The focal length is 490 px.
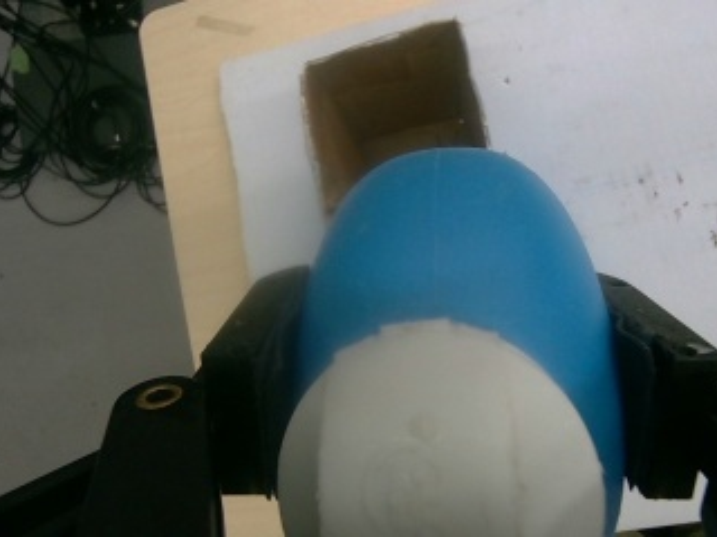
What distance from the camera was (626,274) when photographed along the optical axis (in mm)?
409

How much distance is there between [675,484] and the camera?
7.7 centimetres

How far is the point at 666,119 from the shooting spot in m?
0.407

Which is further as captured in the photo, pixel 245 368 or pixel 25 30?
pixel 25 30

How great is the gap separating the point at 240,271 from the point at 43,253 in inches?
43.85

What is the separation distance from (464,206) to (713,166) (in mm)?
432

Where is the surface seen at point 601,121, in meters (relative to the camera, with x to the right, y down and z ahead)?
(0.217, -0.131, 0.419)

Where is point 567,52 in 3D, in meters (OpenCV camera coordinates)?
(0.191, -0.197, 0.429)

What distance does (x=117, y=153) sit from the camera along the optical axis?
124.6cm

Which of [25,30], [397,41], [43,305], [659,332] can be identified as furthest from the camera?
[43,305]

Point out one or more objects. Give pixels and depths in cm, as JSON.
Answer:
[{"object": "bottle", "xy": [453, 269], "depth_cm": 7.6}]

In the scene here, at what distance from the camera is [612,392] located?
0.262 feet

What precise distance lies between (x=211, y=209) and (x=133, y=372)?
0.922 m

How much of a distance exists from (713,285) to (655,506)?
0.196 metres

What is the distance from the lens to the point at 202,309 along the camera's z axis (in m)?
0.519

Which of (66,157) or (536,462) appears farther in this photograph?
(66,157)

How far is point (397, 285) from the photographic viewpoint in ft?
0.253

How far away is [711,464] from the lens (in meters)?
0.072
